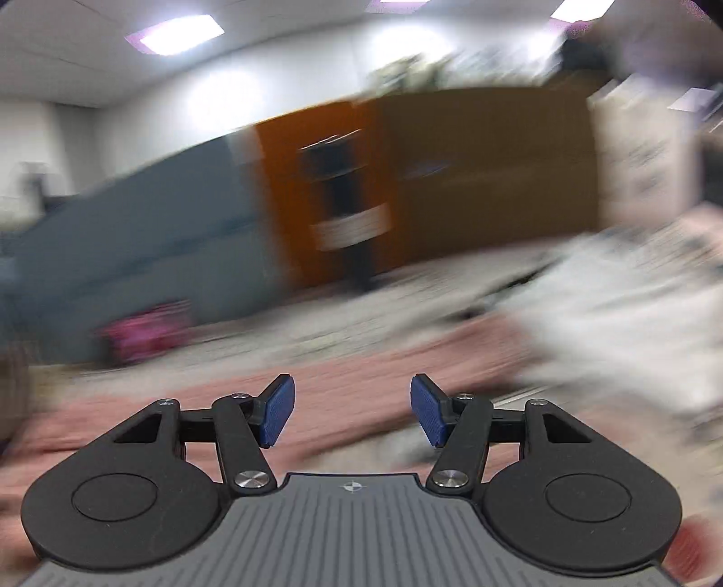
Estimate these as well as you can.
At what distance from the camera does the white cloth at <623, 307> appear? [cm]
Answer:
Along the camera's viewing axis, the white cloth at <623, 307> is 24.3 cm out.
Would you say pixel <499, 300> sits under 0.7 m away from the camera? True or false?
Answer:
true
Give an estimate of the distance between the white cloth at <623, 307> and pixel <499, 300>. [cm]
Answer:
The white cloth at <623, 307> and pixel <499, 300> are 12.9 cm apart.
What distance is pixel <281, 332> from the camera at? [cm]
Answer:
Along the camera's viewing axis, pixel <281, 332> is 40.9 cm out.
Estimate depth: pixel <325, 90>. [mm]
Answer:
The estimated depth of pixel <325, 90> from the camera is 3292 mm.
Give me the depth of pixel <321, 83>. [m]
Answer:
Measured from the camera, pixel <321, 83> is 3.248 m away.
